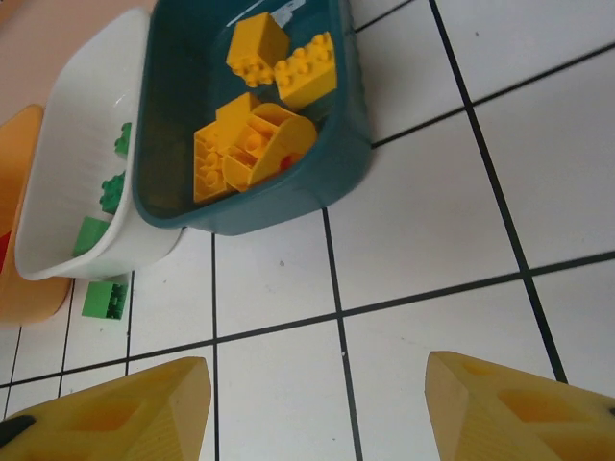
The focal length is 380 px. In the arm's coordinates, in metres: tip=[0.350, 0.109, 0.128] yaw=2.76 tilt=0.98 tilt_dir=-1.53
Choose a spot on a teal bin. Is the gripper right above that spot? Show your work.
Teal bin: at (188, 81)
Spot straight below the gripper: (441, 381)
Error right in the picture ~ -0.165 m
Error up in the picture ~ 0.245 m
Picture right, in the arm's axes = (cos(yaw), sin(yaw)) = (cos(2.76), sin(2.76)) = (-0.928, 0.372)
Picture up, in the arm's axes = (-sin(yaw), cos(yaw)) = (-0.372, -0.928)
Move = error right * picture right + error up * picture up = -0.165 * (-0.928, 0.372) + 0.245 * (-0.372, -0.928) = (0.062, -0.289) m
Goal = tip + move = (0.350, 0.109) + (0.062, -0.289) = (0.412, -0.180) m
Length of the move = sqrt(0.062**2 + (-0.289)**2) = 0.296 m
Lined up (within 0.02 m)? 0.296 >= 0.02, so no
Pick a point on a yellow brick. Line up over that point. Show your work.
Yellow brick: at (306, 76)
Spot straight below the gripper: (441, 381)
Error right in the picture ~ -0.053 m
Error up in the picture ~ 0.197 m
Picture right, in the arm's axes = (cos(yaw), sin(yaw)) = (cos(2.76), sin(2.76)) = (-0.928, 0.372)
Picture up, in the arm's axes = (-sin(yaw), cos(yaw)) = (-0.372, -0.928)
Move = error right * picture right + error up * picture up = -0.053 * (-0.928, 0.372) + 0.197 * (-0.372, -0.928) = (-0.024, -0.203) m
Goal = tip + move = (0.350, 0.109) + (-0.024, -0.203) = (0.326, -0.094) m
Length of the move = sqrt((-0.024)**2 + (-0.203)**2) = 0.204 m
Lined up to begin with (within 0.02 m)? 0.204 >= 0.02, so no
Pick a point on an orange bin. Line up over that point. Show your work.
Orange bin: at (26, 302)
Spot straight below the gripper: (441, 381)
Error right in the picture ~ -0.359 m
Error up in the picture ~ 0.079 m
Picture right, in the arm's axes = (cos(yaw), sin(yaw)) = (cos(2.76), sin(2.76)) = (-0.928, 0.372)
Picture up, in the arm's axes = (-sin(yaw), cos(yaw)) = (-0.372, -0.928)
Move = error right * picture right + error up * picture up = -0.359 * (-0.928, 0.372) + 0.079 * (-0.372, -0.928) = (0.304, -0.207) m
Goal = tip + move = (0.350, 0.109) + (0.304, -0.207) = (0.654, -0.098) m
Length of the move = sqrt(0.304**2 + (-0.207)**2) = 0.368 m
Lined up to begin with (within 0.02 m)? 0.368 >= 0.02, so no
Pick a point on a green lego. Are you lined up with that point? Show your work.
Green lego: at (106, 298)
Spot straight below the gripper: (441, 381)
Error right in the picture ~ -0.269 m
Error up in the picture ~ 0.074 m
Picture right, in the arm's axes = (cos(yaw), sin(yaw)) = (cos(2.76), sin(2.76)) = (-0.928, 0.372)
Picture up, in the arm's axes = (-sin(yaw), cos(yaw)) = (-0.372, -0.928)
Move = error right * picture right + error up * picture up = -0.269 * (-0.928, 0.372) + 0.074 * (-0.372, -0.928) = (0.222, -0.169) m
Goal = tip + move = (0.350, 0.109) + (0.222, -0.169) = (0.572, -0.060) m
Length of the move = sqrt(0.222**2 + (-0.169)**2) = 0.279 m
Lined up (within 0.02 m)? 0.279 >= 0.02, so no
